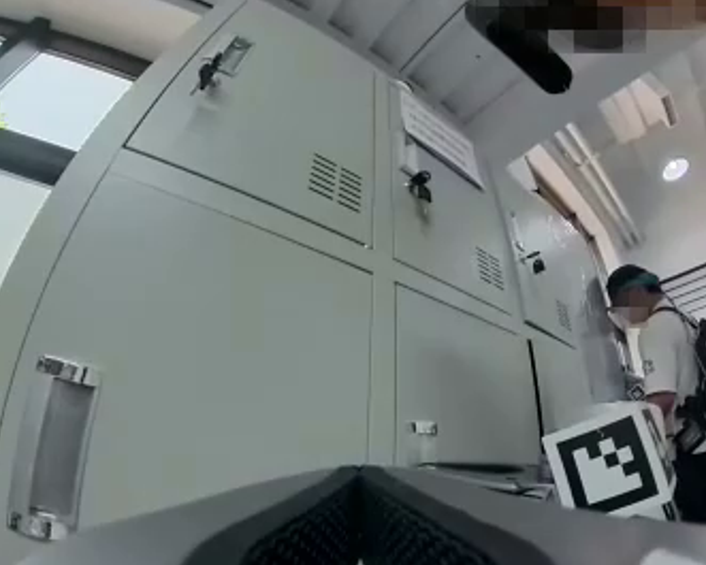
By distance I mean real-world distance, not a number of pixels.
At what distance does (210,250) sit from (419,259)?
24.3cm

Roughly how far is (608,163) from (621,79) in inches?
199.64

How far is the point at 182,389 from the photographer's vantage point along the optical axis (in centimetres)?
19.2

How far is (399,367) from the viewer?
0.303 metres

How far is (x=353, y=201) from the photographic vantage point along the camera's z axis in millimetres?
363

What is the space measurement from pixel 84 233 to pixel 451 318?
1.224ft

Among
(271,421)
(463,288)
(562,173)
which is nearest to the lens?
(271,421)

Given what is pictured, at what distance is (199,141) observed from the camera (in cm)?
27.9

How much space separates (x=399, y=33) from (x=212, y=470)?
1.861m

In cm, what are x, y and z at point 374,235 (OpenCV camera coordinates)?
(2.4, -5.3, 36.1)

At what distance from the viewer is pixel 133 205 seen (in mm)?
221

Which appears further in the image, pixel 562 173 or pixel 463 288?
pixel 562 173

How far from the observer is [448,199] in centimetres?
50.3

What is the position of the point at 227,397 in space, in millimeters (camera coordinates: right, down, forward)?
(-88, 79, 206)

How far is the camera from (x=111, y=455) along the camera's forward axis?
0.151 m

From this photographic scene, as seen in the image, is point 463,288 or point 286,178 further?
point 463,288

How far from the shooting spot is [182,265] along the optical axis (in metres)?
0.226

